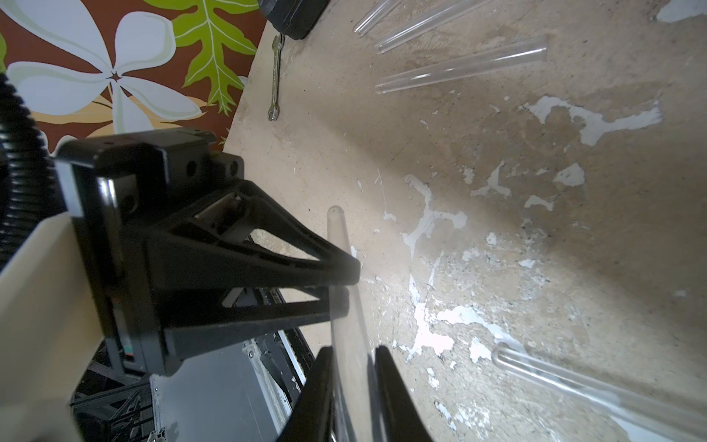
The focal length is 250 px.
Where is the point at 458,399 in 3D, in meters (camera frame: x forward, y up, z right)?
(0.189, -0.128, 0.082)

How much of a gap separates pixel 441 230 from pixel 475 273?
4.2 cm

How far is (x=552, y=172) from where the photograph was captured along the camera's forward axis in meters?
0.166

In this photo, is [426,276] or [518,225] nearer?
[518,225]

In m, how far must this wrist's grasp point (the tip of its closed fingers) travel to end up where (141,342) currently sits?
0.090

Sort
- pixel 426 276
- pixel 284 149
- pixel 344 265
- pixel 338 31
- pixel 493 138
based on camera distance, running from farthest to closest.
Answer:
pixel 284 149 → pixel 338 31 → pixel 426 276 → pixel 493 138 → pixel 344 265

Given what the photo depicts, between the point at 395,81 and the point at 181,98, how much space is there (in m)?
0.488

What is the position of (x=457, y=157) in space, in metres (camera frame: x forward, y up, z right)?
(0.210, 0.050, 0.090)

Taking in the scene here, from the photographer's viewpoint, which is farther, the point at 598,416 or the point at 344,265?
the point at 598,416

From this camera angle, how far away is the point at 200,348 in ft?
0.361

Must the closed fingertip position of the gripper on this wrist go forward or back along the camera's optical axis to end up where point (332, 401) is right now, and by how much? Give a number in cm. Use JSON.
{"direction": "back", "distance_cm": 1.8}

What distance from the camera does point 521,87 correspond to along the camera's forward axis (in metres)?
0.184

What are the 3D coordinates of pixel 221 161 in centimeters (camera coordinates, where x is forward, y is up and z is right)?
(12.7, 2.8, -6.7)

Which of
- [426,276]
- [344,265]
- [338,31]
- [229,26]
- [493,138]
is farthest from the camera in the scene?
[229,26]

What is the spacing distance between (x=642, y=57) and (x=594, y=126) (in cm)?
4.0

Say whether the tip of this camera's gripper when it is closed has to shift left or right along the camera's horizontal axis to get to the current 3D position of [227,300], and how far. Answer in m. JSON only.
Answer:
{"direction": "left", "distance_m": 0.057}

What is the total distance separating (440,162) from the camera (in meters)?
0.220

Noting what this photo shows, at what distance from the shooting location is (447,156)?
0.706 ft

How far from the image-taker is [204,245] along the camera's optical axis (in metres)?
0.094

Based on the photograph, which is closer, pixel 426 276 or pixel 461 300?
pixel 461 300

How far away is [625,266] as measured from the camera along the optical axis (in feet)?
0.459

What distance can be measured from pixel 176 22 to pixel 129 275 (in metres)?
0.565

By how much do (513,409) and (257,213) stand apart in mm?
204

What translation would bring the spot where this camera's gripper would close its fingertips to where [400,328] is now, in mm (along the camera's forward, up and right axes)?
(132, -42, 44)

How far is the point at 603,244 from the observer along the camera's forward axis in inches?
5.77

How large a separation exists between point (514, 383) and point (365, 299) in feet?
0.440

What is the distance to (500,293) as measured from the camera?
178 millimetres
